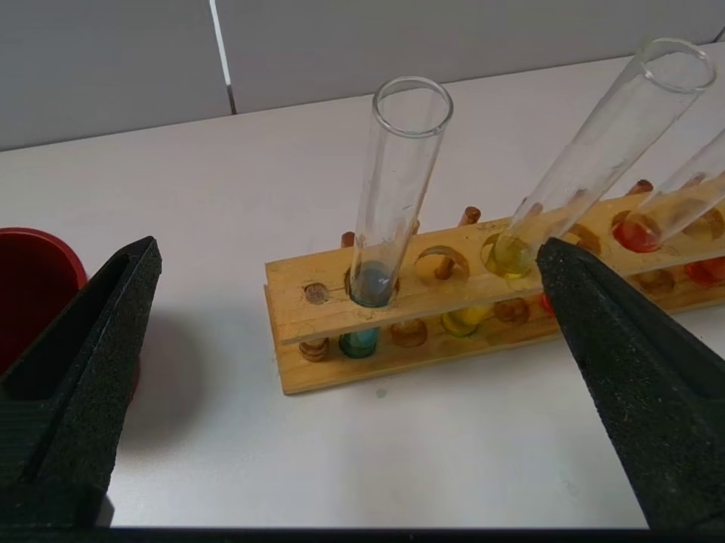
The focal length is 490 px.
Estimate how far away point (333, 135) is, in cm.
36.5
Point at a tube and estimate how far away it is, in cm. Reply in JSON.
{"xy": [667, 74], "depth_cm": 12.4}
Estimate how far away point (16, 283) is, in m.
0.238
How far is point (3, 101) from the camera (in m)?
0.327
